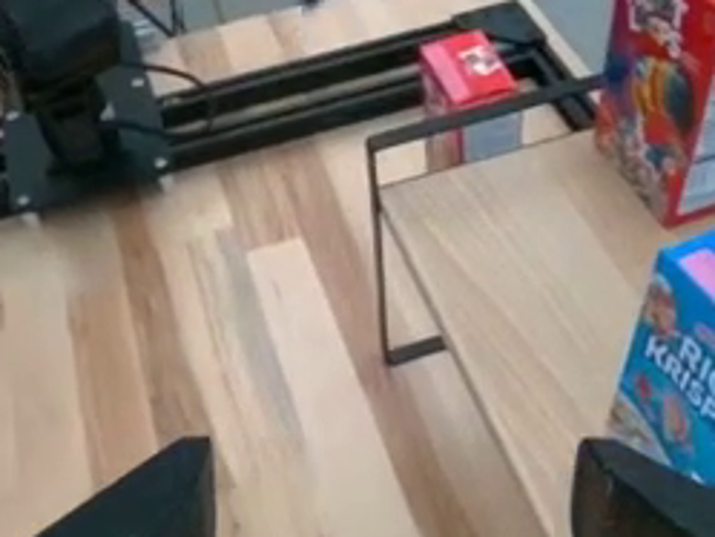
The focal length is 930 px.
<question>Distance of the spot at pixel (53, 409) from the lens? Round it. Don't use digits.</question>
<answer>Fifty-nine centimetres</answer>
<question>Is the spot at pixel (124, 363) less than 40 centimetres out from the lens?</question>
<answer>No</answer>
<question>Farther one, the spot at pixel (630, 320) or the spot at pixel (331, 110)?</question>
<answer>The spot at pixel (331, 110)</answer>
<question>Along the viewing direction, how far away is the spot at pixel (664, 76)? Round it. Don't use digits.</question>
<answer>Forty-two centimetres</answer>
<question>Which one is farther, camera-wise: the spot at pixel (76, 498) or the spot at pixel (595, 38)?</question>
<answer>The spot at pixel (595, 38)</answer>
